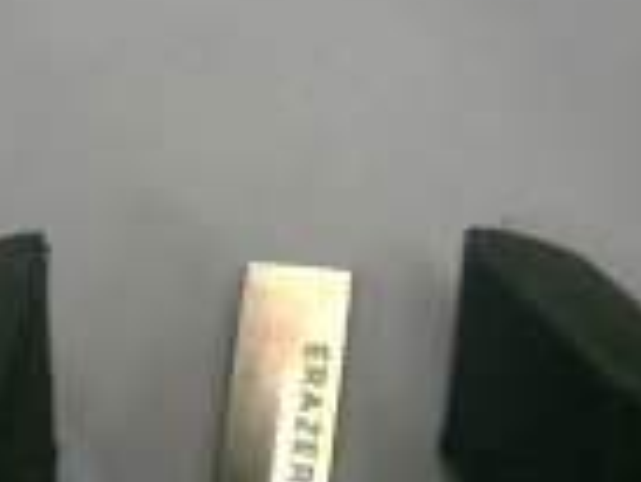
What's the depth to the small metal USB stick located at (278, 451)? Round it. about 11 cm
how far away is point (404, 334) from the camera in this shot
Round it. about 11 cm
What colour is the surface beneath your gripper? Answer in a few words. Plain grey.
Along the viewing direction, how far away is point (629, 470)? Round it. about 7 cm
Compute the depth of point (610, 91) in camera coordinates. Round it. about 12 cm
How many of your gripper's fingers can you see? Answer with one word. Two
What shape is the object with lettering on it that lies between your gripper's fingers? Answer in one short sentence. It is a narrow rectangle with straight edges.
